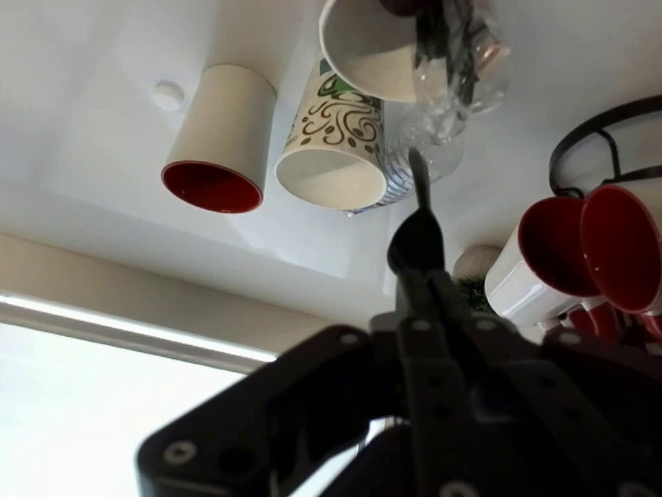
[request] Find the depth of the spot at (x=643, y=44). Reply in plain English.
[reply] The photo places the spot at (x=643, y=44) at a depth of 36.5cm.
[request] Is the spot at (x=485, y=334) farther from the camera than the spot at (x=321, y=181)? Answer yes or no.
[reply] No
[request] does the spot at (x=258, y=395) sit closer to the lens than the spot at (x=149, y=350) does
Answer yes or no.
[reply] Yes
